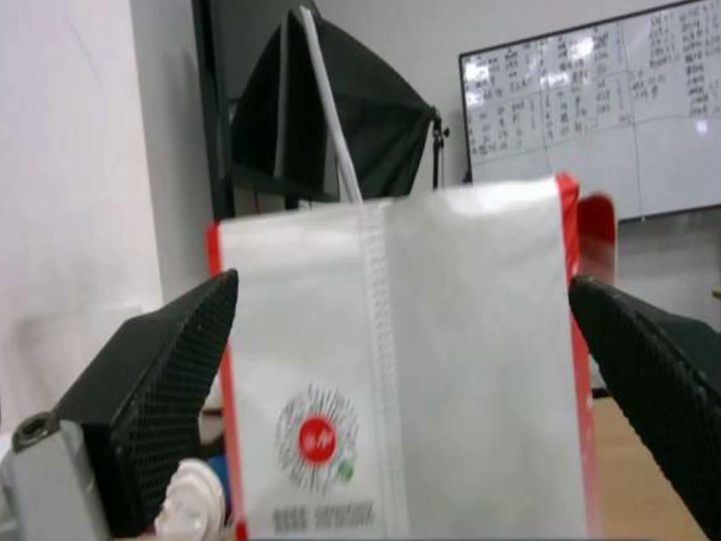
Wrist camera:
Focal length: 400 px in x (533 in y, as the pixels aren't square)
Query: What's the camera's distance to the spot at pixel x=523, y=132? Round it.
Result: 236 cm
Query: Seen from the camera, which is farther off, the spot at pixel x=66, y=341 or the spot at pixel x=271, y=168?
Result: The spot at pixel x=271, y=168
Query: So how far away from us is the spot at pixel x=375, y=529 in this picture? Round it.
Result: 21 cm
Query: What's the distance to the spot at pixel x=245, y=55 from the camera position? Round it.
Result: 94 cm
